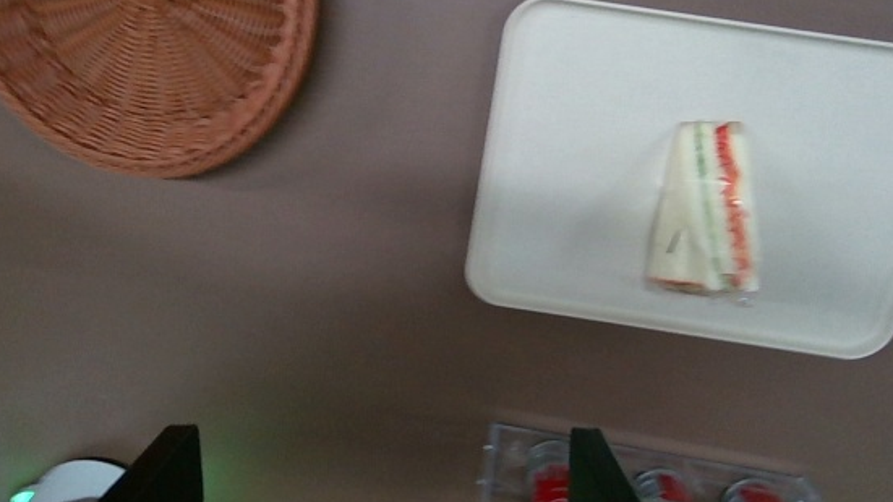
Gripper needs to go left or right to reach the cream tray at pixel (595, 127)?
That's right.
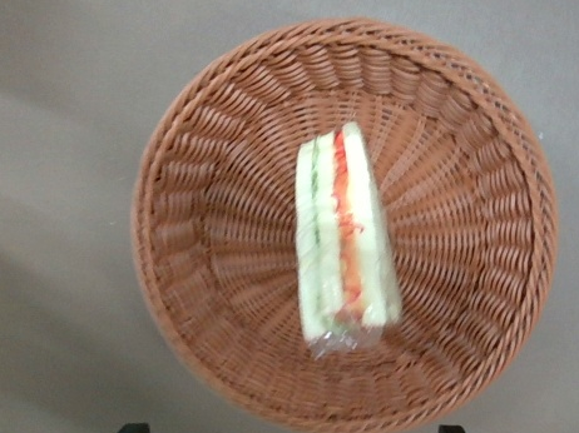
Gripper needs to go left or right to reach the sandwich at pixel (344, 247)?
That's right.
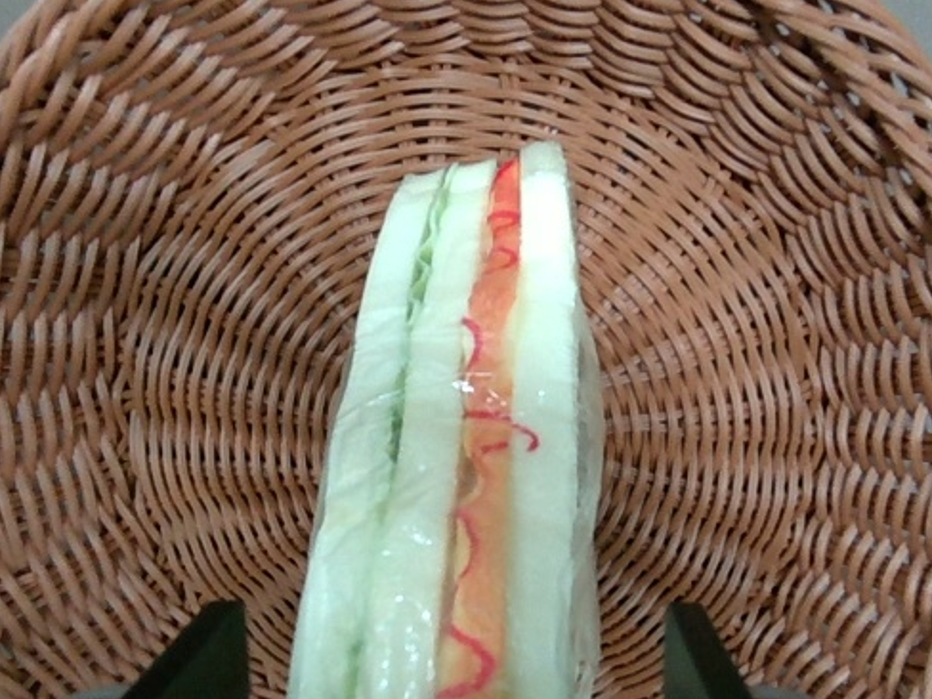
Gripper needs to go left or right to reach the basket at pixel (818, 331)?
That's right.
